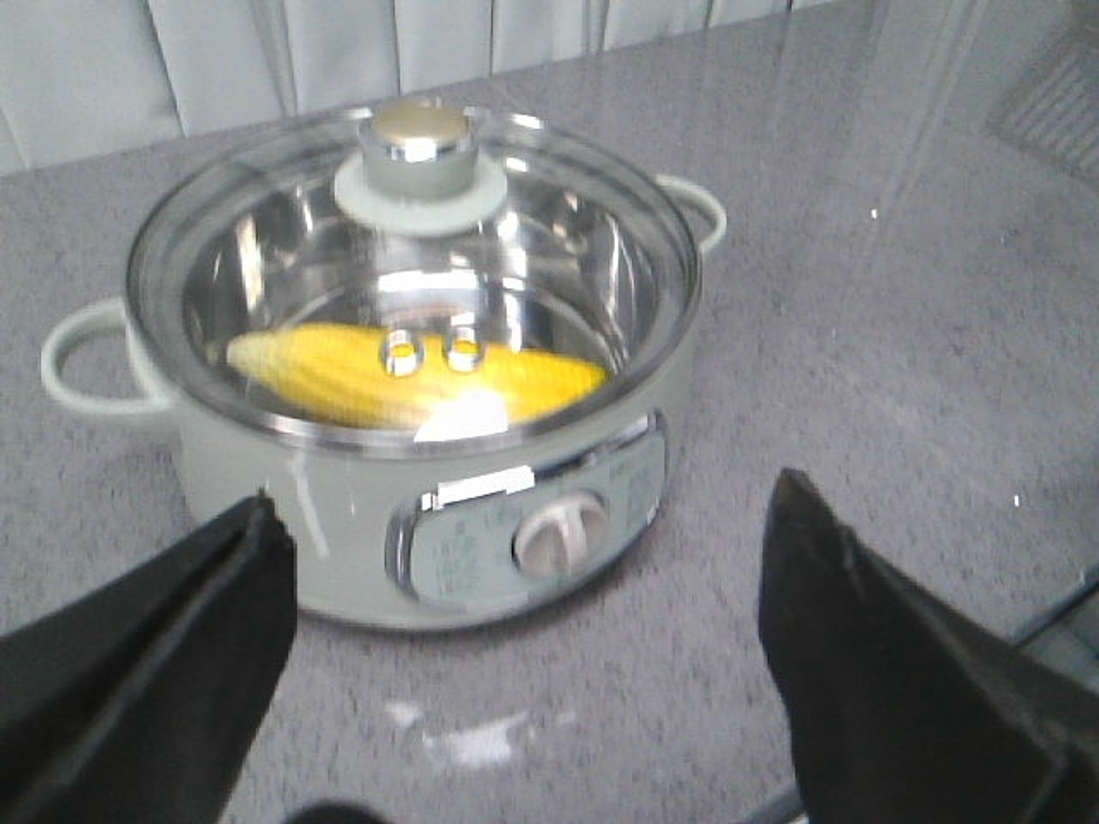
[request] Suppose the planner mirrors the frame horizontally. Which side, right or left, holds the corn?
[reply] right
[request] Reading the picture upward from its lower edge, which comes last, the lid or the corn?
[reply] the lid
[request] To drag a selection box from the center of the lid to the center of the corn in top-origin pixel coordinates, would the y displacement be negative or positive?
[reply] positive
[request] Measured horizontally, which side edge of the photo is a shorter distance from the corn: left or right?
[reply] left
